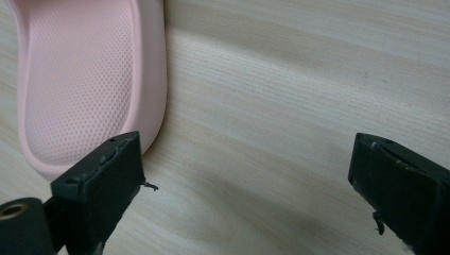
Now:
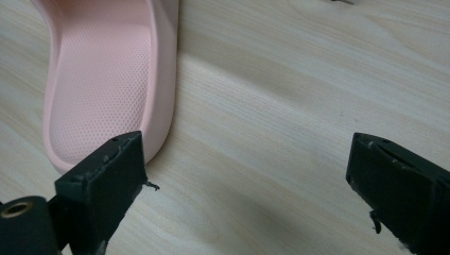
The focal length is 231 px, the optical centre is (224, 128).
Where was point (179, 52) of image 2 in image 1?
[168, 27]
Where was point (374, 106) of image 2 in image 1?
[405, 62]
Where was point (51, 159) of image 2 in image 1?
[30, 162]
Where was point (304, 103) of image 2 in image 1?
[319, 68]
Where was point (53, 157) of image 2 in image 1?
[32, 160]
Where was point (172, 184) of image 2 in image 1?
[174, 177]
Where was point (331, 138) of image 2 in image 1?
[356, 105]
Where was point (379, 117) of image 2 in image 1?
[413, 74]
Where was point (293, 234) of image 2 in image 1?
[322, 222]
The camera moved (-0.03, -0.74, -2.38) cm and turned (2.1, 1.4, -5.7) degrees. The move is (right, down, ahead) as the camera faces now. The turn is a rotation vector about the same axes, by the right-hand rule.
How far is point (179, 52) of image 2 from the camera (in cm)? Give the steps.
Match in image 1: (168, 27)
Lens distortion: small
Corrected for the turn = (168, 27) rotated by (-2.1, -1.4, 5.7) degrees = (173, 31)
Shift in y = 31 - 52 = -21 px
Pixels from centre = 31 - 128 = -97 px
Depth = (focal length × move down - pixels from centre × move ahead) / shift = (231 × (-0.74) - (-97) × (-2.38)) / (-21) = (-170.94 - 230.86) / (-21) = -401.8 / (-21) = 19.1 cm
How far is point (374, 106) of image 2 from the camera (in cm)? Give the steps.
Match in image 1: (405, 62)
Lens distortion: small
Corrected for the turn = (405, 62) rotated by (-2.1, -1.4, 5.7) degrees = (400, 90)
Shift in x = 400 - 374 = 26 px
Pixels from centre = 400 - 224 = 176 px
Depth = (focal length × move right - pixels from centre × move ahead) / shift = (231 × (-0.03) - 176 × (-2.38)) / 26 = (-6.93 - (-418.88)) / 26 = 411.95 / 26 = 15.8 cm
